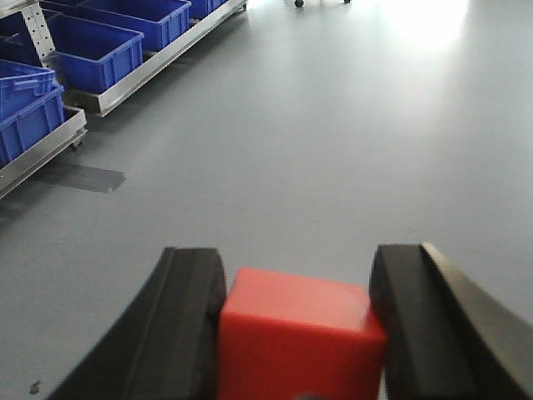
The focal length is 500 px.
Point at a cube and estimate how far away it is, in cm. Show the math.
Position in the image: (300, 337)
Edges: (218, 334), (385, 339)
Span in the image = sqrt((385 - 218)**2 + (339 - 334)**2) = 167 px
True span ~ 3.2 cm
Distance from the camera = focal length * true span / span in the image = 500 * 3.2 / 167 = 9.6 cm
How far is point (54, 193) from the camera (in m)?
1.953
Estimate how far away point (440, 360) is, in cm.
8.3
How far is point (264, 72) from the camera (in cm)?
274.2
